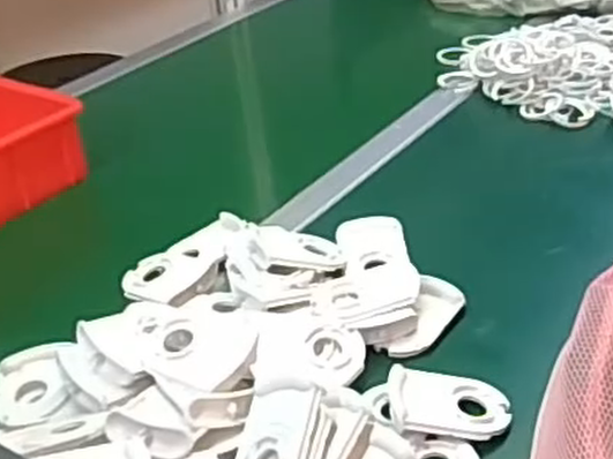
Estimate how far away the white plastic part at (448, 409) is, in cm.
59.8
